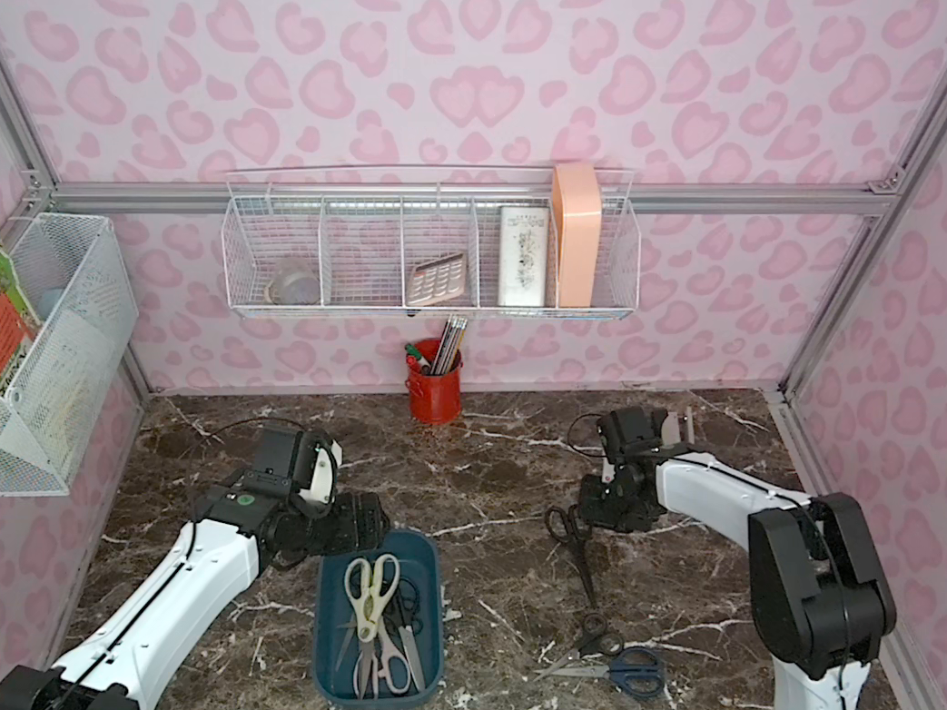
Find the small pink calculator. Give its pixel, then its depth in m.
(436, 281), 0.961 m
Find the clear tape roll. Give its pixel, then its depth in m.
(290, 289), 0.945 m
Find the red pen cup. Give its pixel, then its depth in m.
(432, 399), 1.174 m
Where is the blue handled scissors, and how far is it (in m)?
(596, 654), 0.916 m
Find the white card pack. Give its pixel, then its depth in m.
(523, 231), 0.934 m
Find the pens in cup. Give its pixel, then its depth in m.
(451, 341), 1.139 m
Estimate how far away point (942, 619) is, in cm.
93.4
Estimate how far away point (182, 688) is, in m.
0.894
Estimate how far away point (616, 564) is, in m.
1.005
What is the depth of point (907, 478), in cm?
99.7
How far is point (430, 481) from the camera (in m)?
1.106
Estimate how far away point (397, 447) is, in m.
1.157
